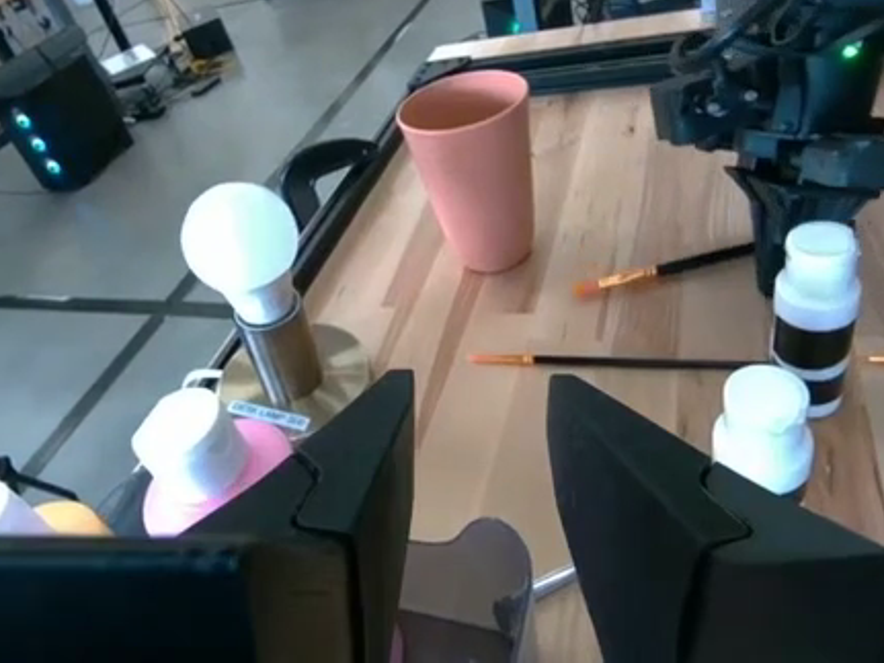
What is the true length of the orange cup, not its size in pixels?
approx. 135 millimeters

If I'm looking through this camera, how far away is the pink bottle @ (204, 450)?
approx. 192 millimeters

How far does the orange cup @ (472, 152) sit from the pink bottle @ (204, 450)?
approx. 268 millimeters

